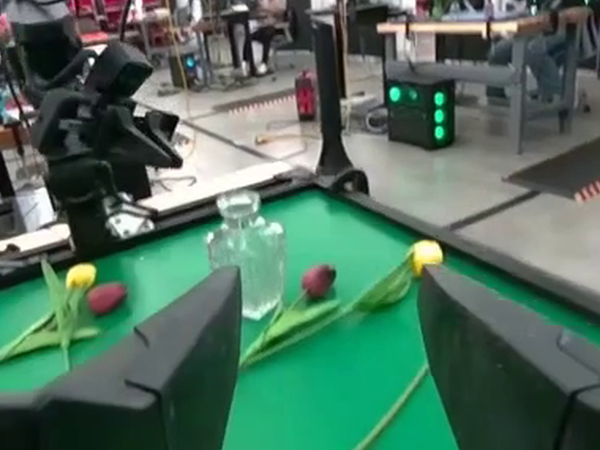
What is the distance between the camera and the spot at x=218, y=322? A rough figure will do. 8cm
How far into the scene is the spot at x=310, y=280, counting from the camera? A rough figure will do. 57cm
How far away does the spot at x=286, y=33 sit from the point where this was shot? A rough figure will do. 558cm
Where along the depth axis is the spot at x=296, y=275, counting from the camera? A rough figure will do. 63cm
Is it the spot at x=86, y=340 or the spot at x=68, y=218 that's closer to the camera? the spot at x=86, y=340
